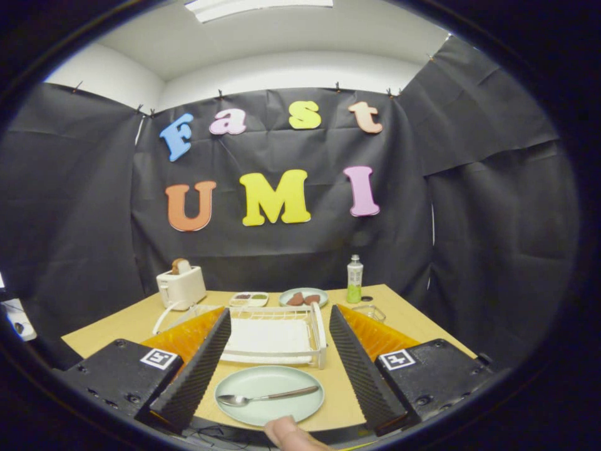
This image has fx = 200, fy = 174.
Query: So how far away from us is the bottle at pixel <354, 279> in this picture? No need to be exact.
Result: 0.72 m.
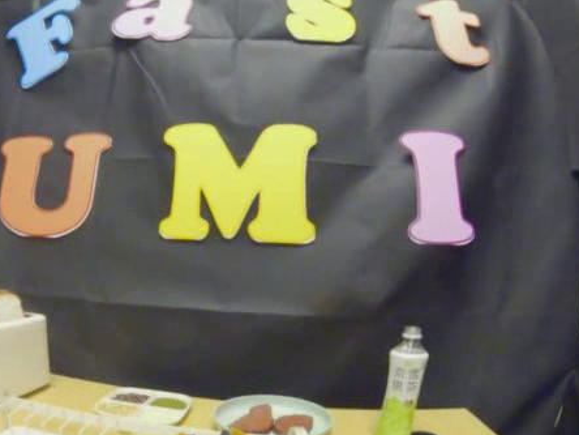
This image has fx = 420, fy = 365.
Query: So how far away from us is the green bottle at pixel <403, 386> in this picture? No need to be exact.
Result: 0.58 m.
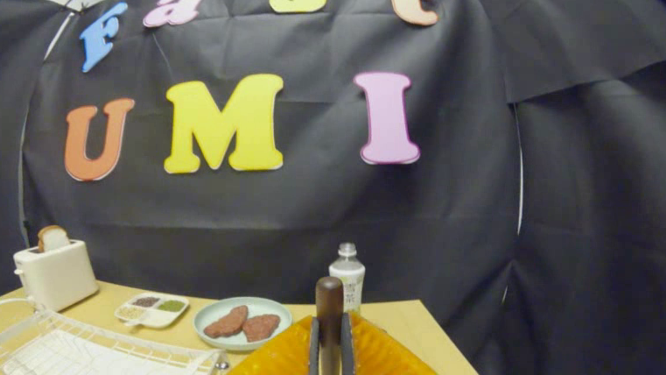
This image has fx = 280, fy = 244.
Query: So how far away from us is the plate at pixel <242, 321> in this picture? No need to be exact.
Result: 0.49 m.
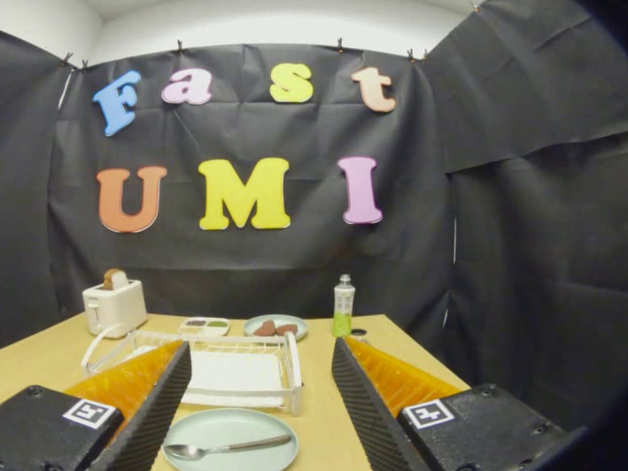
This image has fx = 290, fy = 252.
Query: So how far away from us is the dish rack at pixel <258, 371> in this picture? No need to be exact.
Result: 0.55 m.
